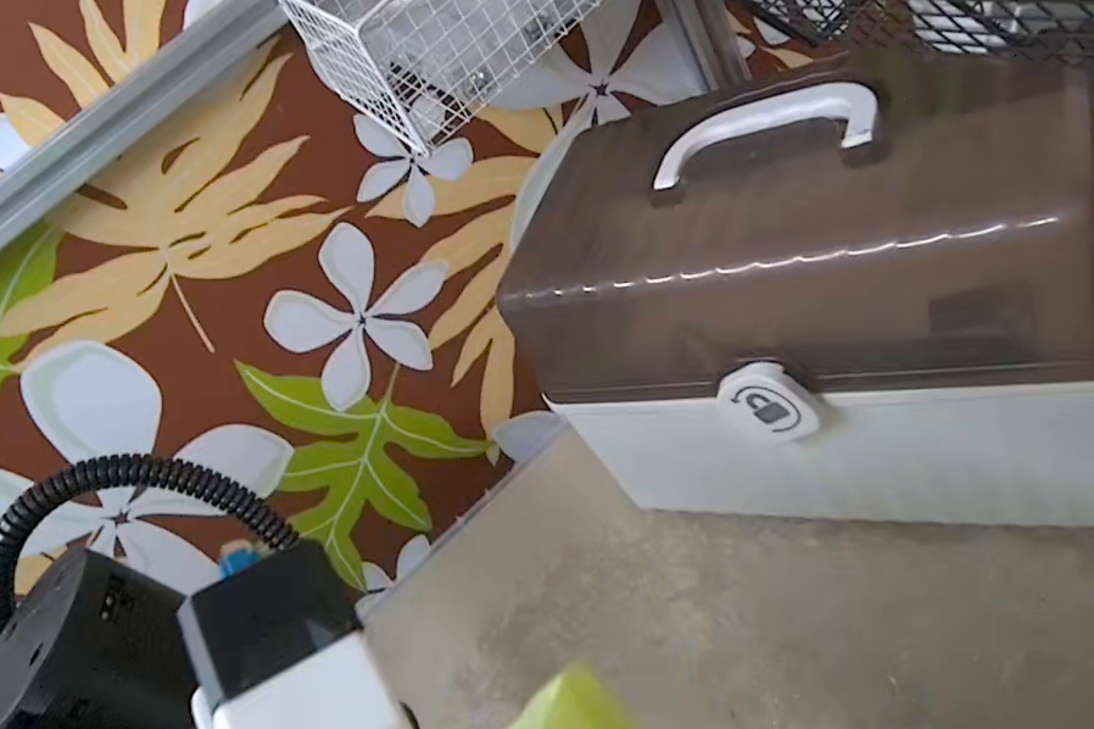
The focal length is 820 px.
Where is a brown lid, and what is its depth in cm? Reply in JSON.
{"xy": [921, 257], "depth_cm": 35.7}
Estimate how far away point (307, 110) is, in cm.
59.8
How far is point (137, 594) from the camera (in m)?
0.24
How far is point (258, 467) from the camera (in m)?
0.67
